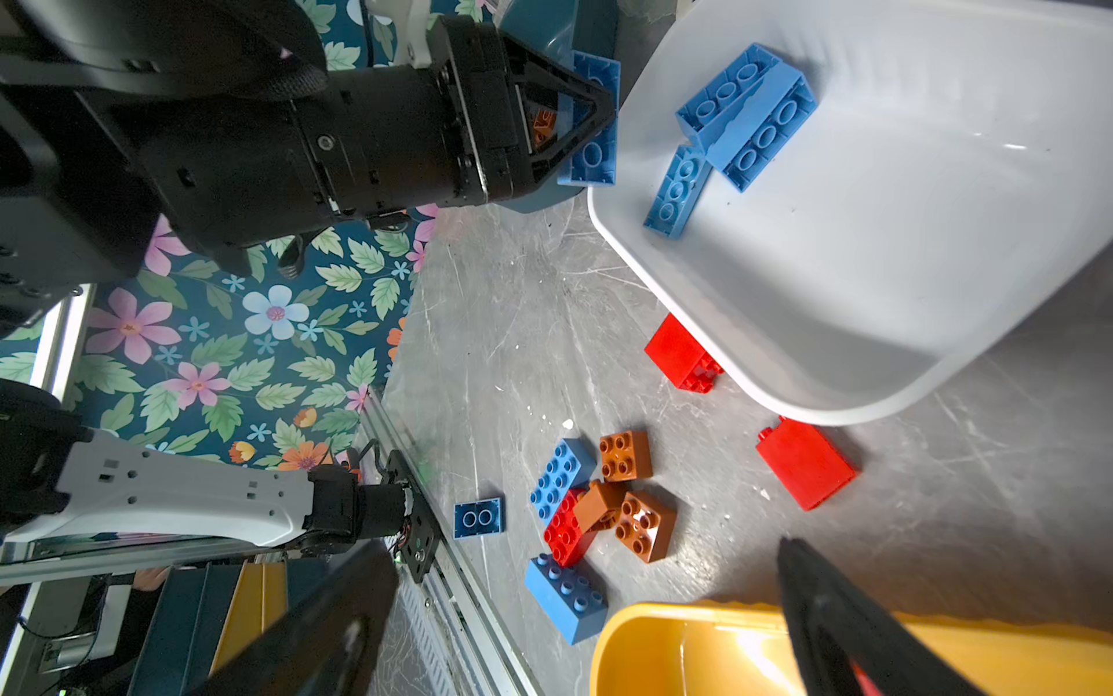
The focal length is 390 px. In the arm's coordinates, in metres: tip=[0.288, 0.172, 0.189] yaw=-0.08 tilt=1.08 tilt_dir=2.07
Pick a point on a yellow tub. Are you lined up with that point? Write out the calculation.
Yellow tub: at (701, 648)
Where the gripper would land if lowered straight down: (810, 519)
Error right in the picture ≈ -0.073 m
Error up in the picture ≈ -0.069 m
Picture right, in the arm's axes = (cos(yaw), sin(yaw)) = (cos(-0.08), sin(-0.08)) = (0.997, -0.080)
Picture up, in the arm's axes = (-sin(yaw), cos(yaw)) = (0.080, 0.997)
Move = error right · picture right + error up · picture up = -0.073 · (0.997, -0.080) + (-0.069) · (0.080, 0.997) = (-0.078, -0.063) m
Target = tip + move = (0.288, 0.172) + (-0.078, -0.063) = (0.210, 0.109) m
Length of the move = √((-0.078)² + (-0.063)²) = 0.100 m
Lined up (within 0.02 m)? 0.100 ≥ 0.02, so no
